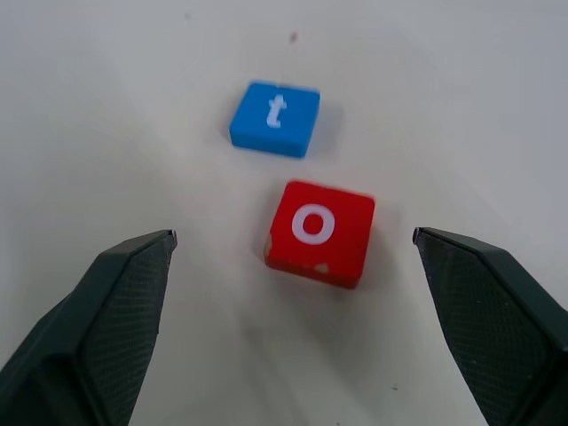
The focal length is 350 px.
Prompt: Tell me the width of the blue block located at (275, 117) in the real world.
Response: Somewhere near 1.2 inches.

